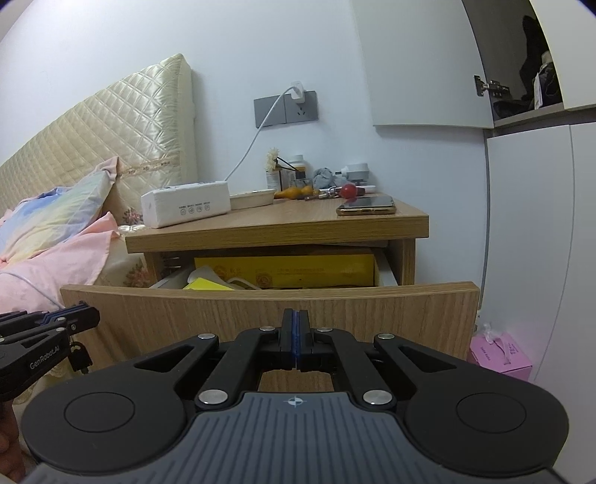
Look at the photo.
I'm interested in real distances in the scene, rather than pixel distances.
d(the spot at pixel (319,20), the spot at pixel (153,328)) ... 82.6 centimeters
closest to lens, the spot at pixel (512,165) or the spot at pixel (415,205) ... The spot at pixel (512,165)
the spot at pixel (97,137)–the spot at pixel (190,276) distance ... 65.5 centimeters
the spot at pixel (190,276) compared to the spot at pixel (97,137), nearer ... The spot at pixel (190,276)
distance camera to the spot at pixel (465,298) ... 14.2 centimeters
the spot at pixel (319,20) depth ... 58.3 centimeters
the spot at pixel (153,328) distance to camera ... 20.3 centimeters
